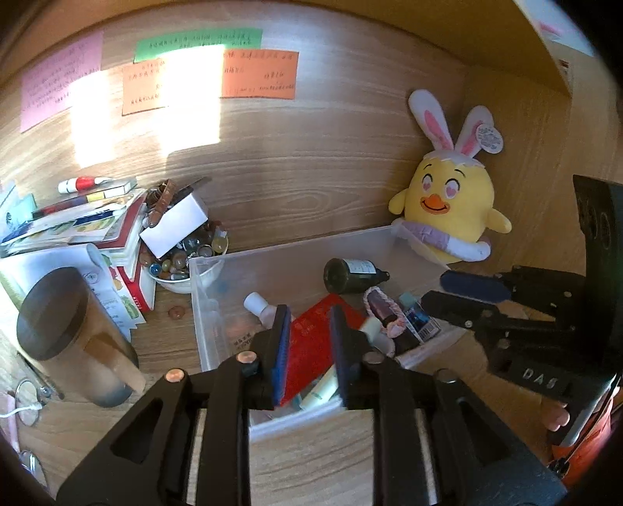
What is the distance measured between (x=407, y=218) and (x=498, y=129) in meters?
0.236

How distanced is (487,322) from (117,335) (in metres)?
0.281

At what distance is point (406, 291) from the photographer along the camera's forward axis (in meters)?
0.293

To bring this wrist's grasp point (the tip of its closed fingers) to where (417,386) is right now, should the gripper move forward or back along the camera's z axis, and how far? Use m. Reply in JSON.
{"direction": "back", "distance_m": 0.065}

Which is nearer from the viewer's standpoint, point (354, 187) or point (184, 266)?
point (184, 266)

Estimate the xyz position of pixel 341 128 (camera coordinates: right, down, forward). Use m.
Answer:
(0.041, -0.169, 0.295)

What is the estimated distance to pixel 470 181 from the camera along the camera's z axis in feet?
0.895

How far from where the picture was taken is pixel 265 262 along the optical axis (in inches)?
9.44

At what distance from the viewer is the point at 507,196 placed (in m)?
0.289

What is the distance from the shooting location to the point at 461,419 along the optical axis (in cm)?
4.4

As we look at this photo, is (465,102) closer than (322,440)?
No

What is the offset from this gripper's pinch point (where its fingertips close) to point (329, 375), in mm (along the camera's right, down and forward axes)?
(14, 63, 40)

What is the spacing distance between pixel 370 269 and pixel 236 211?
0.190m

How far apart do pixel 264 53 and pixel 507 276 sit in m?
0.323

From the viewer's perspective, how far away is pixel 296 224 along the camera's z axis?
364 mm

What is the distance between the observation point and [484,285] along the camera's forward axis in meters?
0.139

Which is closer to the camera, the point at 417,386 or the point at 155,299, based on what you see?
the point at 417,386

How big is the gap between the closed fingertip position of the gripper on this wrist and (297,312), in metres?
0.137

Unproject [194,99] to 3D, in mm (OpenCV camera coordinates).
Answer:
(-131, -170, 203)

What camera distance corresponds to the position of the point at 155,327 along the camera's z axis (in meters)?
0.219

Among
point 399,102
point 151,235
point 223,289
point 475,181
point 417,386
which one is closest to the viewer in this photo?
point 417,386

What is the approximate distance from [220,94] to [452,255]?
1.160 ft

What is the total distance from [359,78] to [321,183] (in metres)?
0.166

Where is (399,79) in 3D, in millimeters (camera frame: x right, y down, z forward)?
(129, -254, 268)

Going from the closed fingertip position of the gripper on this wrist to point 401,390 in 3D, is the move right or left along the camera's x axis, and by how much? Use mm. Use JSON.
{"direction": "right", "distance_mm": 27}

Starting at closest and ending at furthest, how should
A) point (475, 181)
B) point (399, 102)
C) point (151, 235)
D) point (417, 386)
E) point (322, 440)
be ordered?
point (417, 386) → point (322, 440) → point (151, 235) → point (475, 181) → point (399, 102)

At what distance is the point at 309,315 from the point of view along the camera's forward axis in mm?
222
